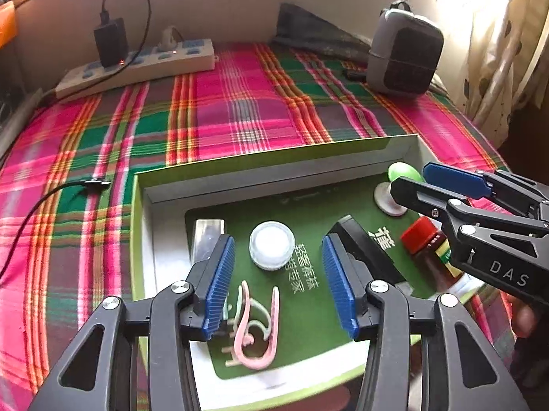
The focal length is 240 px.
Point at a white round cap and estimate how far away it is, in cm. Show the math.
Position in the image: (272, 239)
Endpoints: (263, 269), (278, 222)
Size in pixels = sqrt((278 - 263)**2 + (269 - 222)**2) = 49 px
True size ~ 3.0 cm
Distance = focal length * true size / size in pixels = 240 * 3.0 / 49 = 14.7 cm
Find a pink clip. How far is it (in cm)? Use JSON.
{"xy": [254, 363], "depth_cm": 9.6}
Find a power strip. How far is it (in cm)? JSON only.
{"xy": [193, 55], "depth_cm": 28.9}
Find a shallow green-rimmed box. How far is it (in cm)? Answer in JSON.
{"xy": [165, 193], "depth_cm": 16.1}
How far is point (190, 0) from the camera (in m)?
0.302
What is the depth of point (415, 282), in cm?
14.7
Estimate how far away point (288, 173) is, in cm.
18.5
